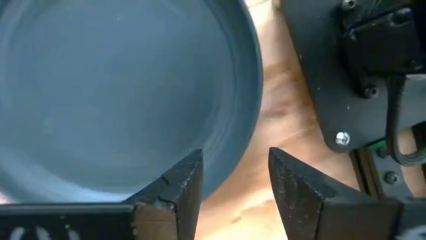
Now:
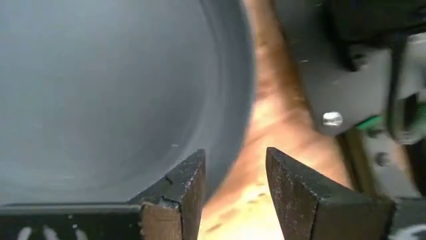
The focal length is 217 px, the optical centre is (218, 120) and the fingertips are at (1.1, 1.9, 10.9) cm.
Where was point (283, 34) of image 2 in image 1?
[300, 62]
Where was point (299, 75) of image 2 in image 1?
[313, 96]
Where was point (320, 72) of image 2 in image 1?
[333, 96]
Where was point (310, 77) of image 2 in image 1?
[322, 98]
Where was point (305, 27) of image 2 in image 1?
[323, 58]
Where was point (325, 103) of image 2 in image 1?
[337, 123]
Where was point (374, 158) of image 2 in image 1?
[382, 175]
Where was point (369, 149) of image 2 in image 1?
[378, 167]
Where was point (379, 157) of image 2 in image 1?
[387, 175]
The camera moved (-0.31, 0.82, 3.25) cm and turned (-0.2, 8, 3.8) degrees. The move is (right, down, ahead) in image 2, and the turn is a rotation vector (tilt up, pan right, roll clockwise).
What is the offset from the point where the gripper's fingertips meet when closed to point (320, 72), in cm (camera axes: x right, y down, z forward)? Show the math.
In image 1: (333, 96)
Lens distortion: small
Corrected for the turn = (333, 96) rotated by (0.2, -8, -3.8) degrees = (295, 91)
Disparity in x = 295 - 320 = -25 px
Pixels from centre = 295 - 218 = 77 px
Depth = (focal length * move right - pixels from centre * move ahead) / disparity = (217 * (-0.31) - 77 * 3.25) / (-25) = (-67.27 - 250.25) / (-25) = -317.52 / (-25) = 12.7 cm
Right of the camera = (x - centre x) * depth / focal length = (320 - 218) * 12.7 / 217 = 6.0 cm
Down from the camera = (y - centre y) * depth / focal length = (72 - 120) * 12.7 / 217 = -2.8 cm
From the fingertips = (right, down, depth) - fingertips = (6.0, -2.8, 12.7) - (1.1, 1.9, 10.9) = (4.9, -4.7, 1.8) cm
Would the fingertips close on that exact spot? no
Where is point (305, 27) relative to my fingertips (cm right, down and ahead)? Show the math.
In image 1: (323, 58)
Lens distortion: small
Corrected for the turn = (323, 58) rotated by (0.2, -8, -3.8) degrees = (284, 55)
Disparity in y = 55 - 27 = 28 px
Pixels from centre = 55 - 120 = -65 px
Depth = (focal length * move down - pixels from centre * move ahead) / disparity = (217 * 0.82 - (-65) * 3.25) / 28 = (177.94 - (-211.25)) / 28 = 389.19 / 28 = 13.9 cm
Right of the camera = (x - centre x) * depth / focal length = (305 - 218) * 13.9 / 217 = 5.6 cm
Down from the camera = (y - centre y) * depth / focal length = (27 - 120) * 13.9 / 217 = -6.0 cm
From the fingertips = (right, down, depth) - fingertips = (5.6, -6.0, 13.9) - (1.1, 1.9, 10.9) = (4.5, -7.9, 3.0) cm
Would the fingertips close on that exact spot? no
